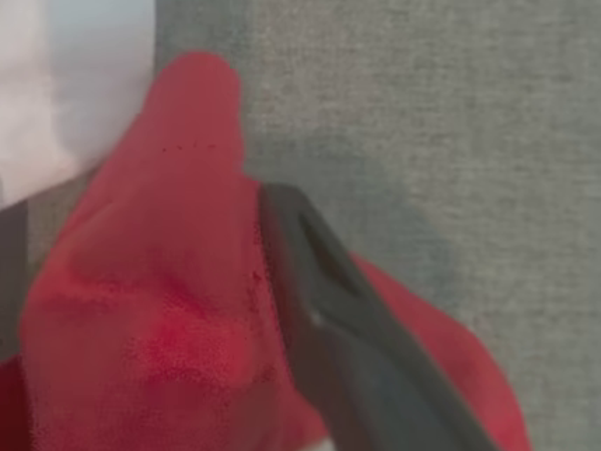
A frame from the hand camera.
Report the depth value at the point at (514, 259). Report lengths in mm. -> 143
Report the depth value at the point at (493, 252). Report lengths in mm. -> 142
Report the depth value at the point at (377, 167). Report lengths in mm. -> 135
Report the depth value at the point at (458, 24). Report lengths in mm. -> 135
